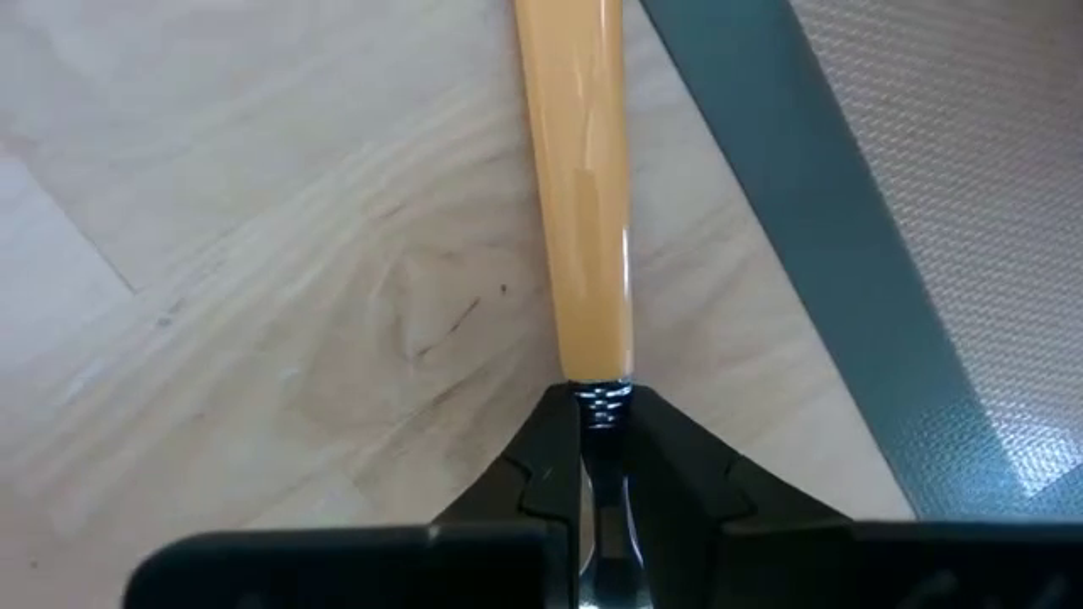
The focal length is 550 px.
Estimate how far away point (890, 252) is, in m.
0.112
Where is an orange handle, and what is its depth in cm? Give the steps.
Pixel: (572, 170)
Edges: (539, 192), (629, 188)
Size in the image = sqrt((629 - 539)**2 + (192 - 188)**2) = 90 px
Real size ~ 1.6 cm
Depth = focal length * real size / size in the image = 550 * 1.6 / 90 = 9.8 cm
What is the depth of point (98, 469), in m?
0.104
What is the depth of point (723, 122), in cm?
10.2
